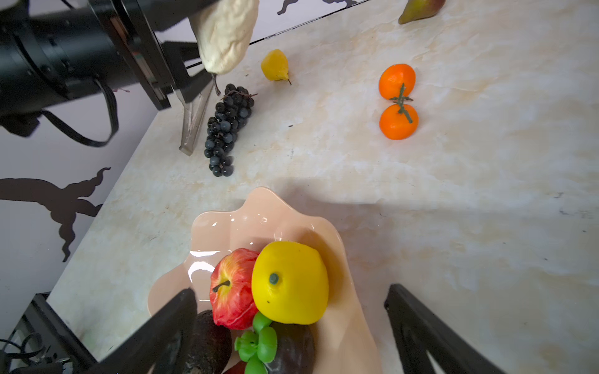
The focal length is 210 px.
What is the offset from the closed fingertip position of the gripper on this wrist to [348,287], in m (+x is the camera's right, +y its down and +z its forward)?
(0.050, 0.036, 0.081)

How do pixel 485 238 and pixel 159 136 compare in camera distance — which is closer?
pixel 485 238

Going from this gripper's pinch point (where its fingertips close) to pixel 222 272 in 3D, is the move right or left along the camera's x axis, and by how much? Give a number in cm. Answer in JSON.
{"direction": "left", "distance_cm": 6.7}

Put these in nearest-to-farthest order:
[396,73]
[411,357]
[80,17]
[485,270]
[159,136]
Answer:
[411,357], [80,17], [485,270], [396,73], [159,136]

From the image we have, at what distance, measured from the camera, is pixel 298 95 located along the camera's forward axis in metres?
0.397

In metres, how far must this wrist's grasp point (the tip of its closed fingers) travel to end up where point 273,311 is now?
0.069

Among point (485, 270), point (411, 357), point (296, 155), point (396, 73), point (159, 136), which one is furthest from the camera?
point (159, 136)

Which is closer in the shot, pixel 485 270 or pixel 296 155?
pixel 485 270

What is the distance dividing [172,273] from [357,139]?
29.4cm

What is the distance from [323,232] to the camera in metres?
0.193

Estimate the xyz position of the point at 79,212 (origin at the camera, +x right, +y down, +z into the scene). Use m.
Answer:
(-0.583, 0.093, 0.579)

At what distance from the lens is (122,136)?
660 mm

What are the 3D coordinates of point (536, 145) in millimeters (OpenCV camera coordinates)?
(237, -28, 202)

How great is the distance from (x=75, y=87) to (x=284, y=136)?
255 mm

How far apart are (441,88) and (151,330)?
1.158 feet

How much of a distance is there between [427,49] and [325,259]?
1.060 ft

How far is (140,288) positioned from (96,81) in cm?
33.3

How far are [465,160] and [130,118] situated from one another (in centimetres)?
85.0

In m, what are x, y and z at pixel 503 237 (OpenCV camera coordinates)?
(0.187, 0.050, 0.184)

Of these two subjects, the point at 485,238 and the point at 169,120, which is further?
the point at 169,120

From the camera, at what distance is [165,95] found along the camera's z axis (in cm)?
20.6

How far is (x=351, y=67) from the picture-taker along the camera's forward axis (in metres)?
0.367

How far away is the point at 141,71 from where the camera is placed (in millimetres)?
175

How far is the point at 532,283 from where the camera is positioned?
0.165m

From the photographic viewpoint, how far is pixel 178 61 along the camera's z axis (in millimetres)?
221

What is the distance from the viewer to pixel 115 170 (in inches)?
25.38

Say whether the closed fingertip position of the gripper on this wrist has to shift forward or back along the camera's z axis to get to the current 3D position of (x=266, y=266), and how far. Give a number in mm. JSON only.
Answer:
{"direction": "forward", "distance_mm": 72}
